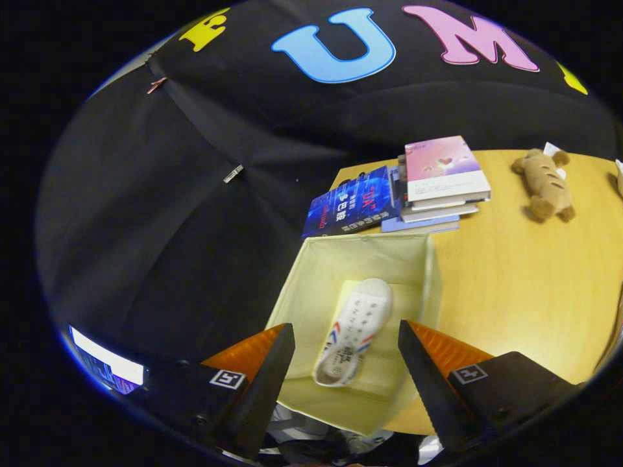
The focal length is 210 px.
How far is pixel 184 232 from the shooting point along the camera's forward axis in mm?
706

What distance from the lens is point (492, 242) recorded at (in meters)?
0.295

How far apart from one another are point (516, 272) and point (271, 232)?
915mm

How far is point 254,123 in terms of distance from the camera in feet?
2.400

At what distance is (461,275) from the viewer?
30.2 centimetres

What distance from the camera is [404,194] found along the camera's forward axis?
40.5cm

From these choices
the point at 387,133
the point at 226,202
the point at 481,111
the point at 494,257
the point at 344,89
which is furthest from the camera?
the point at 226,202

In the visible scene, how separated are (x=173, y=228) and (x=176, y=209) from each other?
83 mm

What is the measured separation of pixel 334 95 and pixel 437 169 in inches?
17.00

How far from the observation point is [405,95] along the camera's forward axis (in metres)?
0.438

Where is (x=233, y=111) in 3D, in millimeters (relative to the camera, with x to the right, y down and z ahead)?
(-344, -564, 693)

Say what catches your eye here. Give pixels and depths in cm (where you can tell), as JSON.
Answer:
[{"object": "open box", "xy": [315, 272], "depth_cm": 37.3}, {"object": "white shoe", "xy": [351, 331]}, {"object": "table", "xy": [529, 278]}]

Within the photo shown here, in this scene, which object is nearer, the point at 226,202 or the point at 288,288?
the point at 288,288

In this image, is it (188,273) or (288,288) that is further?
(188,273)

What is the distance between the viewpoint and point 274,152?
0.832 m

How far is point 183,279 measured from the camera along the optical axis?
0.682 meters

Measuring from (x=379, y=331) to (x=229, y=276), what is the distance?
2.181 ft

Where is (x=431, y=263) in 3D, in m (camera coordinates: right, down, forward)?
(0.127, 0.036, 0.199)
